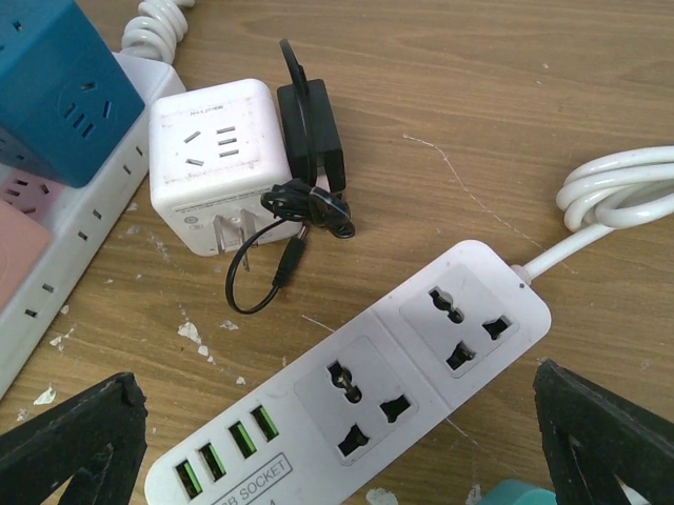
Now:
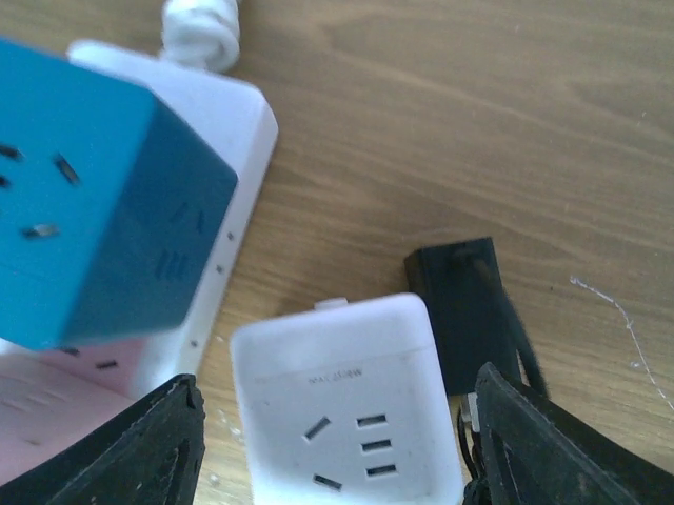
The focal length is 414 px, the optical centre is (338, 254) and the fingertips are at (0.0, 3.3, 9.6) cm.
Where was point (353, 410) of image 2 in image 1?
[215, 126]
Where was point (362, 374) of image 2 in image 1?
[223, 108]
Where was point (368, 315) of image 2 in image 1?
[230, 84]
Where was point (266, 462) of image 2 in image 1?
[159, 156]
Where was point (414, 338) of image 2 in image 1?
[255, 90]
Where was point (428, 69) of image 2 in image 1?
[309, 38]
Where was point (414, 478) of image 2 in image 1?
[249, 154]
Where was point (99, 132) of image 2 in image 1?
out of view
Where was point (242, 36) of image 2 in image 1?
[189, 31]
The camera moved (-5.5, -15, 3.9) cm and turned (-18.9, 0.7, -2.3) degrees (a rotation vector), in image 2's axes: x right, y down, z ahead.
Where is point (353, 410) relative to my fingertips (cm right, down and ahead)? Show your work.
In image 1: (215, 126)
Lens distortion: small
Without the rotation = (215, 126) rotated by (18.9, -0.7, 2.3) degrees = (195, -55)
Disparity in y = -55 - 410 = -465 px
Pixels from centre = -55 - 254 = -309 px
Depth = (focal length × move down - pixels from centre × move ahead) / disparity = (414 × (-15) - (-309) × 3.9) / (-465) = (-6210 - (-1205.1)) / (-465) = -5004.9 / (-465) = 10.8 cm
Right of the camera = (x - centre x) × depth / focal length = (353 - 338) × 10.8 / 414 = 0.4 cm
Down from the camera = (y - centre y) × depth / focal length = (410 - 254) × 10.8 / 414 = 4.1 cm
From the fingertips = (right, down, depth) - fingertips = (0.4, 4.1, 10.8) - (0.0, 3.3, 9.6) = (0.4, 0.8, 1.2) cm
Would the fingertips close on that exact spot? maybe
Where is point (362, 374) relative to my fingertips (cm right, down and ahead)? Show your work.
In image 1: (223, 108)
Lens distortion: small
Without the rotation = (223, 108) rotated by (18.9, -0.7, 2.3) degrees = (204, -80)
Disparity in y = -80 - 374 = -454 px
Pixels from centre = -80 - 254 = -334 px
Depth = (focal length × move down - pixels from centre × move ahead) / disparity = (414 × (-15) - (-334) × 3.9) / (-454) = (-6210 - (-1302.6)) / (-454) = -4907.4 / (-454) = 10.8 cm
Right of the camera = (x - centre x) × depth / focal length = (362 - 338) × 10.8 / 414 = 0.6 cm
Down from the camera = (y - centre y) × depth / focal length = (374 - 254) × 10.8 / 414 = 3.1 cm
From the fingertips = (right, down, depth) - fingertips = (0.6, 3.1, 10.8) - (0.0, 3.3, 9.6) = (0.6, -0.2, 1.2) cm
Would the fingertips close on that exact spot? maybe
